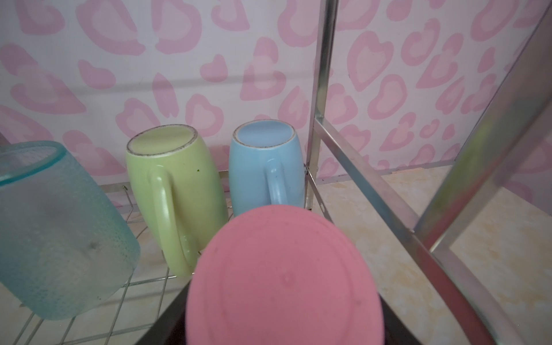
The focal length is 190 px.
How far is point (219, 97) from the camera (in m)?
0.284
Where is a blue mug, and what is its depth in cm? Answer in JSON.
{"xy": [265, 169], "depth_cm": 15.4}
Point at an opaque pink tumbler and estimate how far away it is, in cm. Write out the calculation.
Pixel: (282, 286)
Endpoints: (193, 274), (371, 274)
Span in the image = 371 - 193 = 178 px
Actual span ≈ 5.5 cm
Distance from the camera = focal length · actual span / span in the image = 190 · 5.5 / 178 = 5.9 cm
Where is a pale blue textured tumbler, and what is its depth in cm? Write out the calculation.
Pixel: (70, 247)
Endpoints: (70, 153), (70, 317)
Span in the image = 317 - 153 = 164 px
Actual span ≈ 12.2 cm
Distance from the camera = focal length · actual span / span in the image = 190 · 12.2 / 164 = 14.1 cm
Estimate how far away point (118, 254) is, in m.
0.168
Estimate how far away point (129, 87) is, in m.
0.256
